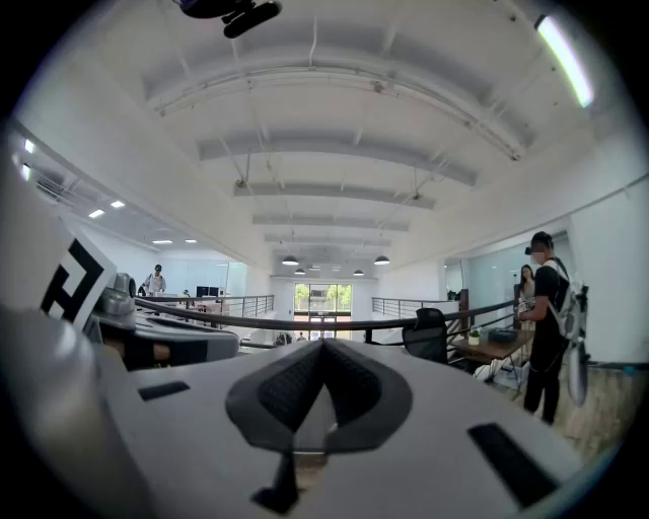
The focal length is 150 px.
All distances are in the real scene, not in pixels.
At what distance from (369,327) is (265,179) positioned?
3.712 metres

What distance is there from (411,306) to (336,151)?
531.2 centimetres

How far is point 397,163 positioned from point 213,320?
3.494m

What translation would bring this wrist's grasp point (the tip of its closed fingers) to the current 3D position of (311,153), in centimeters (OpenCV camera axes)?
(-22.9, -188.6, 216.9)

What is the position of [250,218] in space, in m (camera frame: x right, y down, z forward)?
(-2.512, -1.455, 4.753)

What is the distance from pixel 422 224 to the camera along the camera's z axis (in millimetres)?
4572

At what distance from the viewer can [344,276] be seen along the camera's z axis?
6.789 m

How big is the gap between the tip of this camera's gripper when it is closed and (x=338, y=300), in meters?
6.715

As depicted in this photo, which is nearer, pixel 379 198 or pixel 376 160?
pixel 376 160

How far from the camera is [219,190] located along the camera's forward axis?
3086mm

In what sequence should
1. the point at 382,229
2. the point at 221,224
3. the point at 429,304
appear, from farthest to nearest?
the point at 382,229 > the point at 429,304 > the point at 221,224

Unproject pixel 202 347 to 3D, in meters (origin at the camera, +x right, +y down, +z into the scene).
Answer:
(-0.107, 0.074, 0.101)

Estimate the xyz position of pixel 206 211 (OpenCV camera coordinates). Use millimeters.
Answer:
(-2591, -1095, 2749)

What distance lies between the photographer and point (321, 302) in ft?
21.481

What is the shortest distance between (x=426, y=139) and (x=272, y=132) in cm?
257.5

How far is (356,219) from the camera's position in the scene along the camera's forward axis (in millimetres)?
5116

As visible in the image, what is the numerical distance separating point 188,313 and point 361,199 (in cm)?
402.7

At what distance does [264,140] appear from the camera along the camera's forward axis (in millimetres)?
2081

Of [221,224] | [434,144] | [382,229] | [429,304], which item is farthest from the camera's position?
[382,229]

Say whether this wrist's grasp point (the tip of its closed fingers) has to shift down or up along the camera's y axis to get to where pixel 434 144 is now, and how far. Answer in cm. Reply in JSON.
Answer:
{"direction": "up", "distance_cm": 211.1}

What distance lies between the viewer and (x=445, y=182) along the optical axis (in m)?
2.879

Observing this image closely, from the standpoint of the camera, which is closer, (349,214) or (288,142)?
(288,142)

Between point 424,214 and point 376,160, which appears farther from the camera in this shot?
point 424,214

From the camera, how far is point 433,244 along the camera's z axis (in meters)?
4.074

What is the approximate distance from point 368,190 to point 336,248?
341.7cm

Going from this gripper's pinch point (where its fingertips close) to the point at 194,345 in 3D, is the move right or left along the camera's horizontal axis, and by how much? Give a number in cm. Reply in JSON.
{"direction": "left", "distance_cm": 10.3}

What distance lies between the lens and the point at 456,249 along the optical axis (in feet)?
10.676
